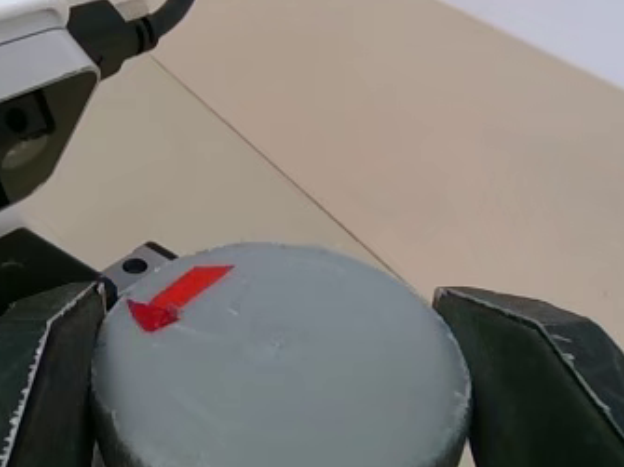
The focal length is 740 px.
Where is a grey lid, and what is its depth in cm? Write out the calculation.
Position in the image: (274, 391)
Edges: (94, 402), (468, 402)
Size in the image = 468 - 94 = 374 px
True size: about 4.4 cm
Distance = focal length * true size / size in the image = 740 * 4.4 / 374 = 8.7 cm
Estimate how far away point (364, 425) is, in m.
0.084
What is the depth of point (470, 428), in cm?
9.2
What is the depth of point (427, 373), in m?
0.089
